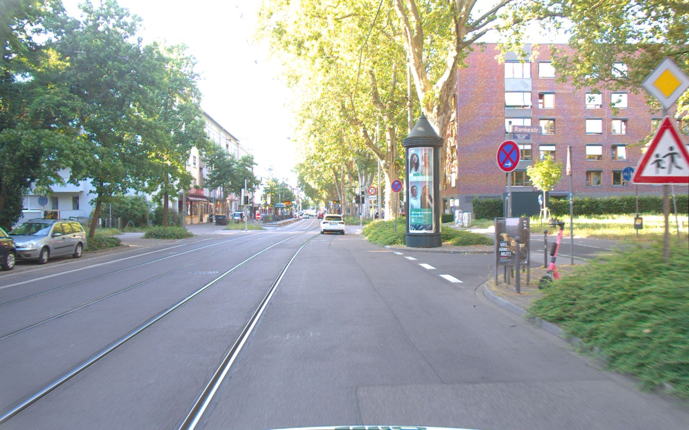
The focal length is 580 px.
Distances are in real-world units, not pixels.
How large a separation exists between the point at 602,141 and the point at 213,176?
48.7 metres

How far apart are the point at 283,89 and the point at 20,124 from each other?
2181 cm

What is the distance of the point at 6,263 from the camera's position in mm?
17967

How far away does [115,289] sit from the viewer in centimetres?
1175

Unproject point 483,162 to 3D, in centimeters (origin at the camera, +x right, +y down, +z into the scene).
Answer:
(1614, -565, 6988)

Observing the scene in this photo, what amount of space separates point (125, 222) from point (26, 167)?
1873 centimetres

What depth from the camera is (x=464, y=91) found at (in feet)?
229

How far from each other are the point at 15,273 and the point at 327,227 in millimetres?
26542

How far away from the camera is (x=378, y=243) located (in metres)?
28.6

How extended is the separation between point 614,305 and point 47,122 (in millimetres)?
26117

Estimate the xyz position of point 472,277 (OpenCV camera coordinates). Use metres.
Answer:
(2.87, 1.46, 13.55)

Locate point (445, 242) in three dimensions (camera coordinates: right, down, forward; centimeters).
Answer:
(424, 129, 2561)

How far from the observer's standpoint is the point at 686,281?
5.68m

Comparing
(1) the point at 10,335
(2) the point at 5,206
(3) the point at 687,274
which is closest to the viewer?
(3) the point at 687,274

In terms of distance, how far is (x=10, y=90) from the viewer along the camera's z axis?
26967mm

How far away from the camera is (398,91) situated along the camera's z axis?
138ft

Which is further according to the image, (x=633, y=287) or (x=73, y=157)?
(x=73, y=157)

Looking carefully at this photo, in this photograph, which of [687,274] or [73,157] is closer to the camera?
[687,274]

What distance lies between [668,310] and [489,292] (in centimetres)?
508

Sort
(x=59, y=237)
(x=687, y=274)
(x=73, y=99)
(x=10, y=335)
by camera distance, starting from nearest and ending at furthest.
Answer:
(x=687, y=274), (x=10, y=335), (x=59, y=237), (x=73, y=99)

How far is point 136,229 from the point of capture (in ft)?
158

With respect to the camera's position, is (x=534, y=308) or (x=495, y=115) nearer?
(x=534, y=308)

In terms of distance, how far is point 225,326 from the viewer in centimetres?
774
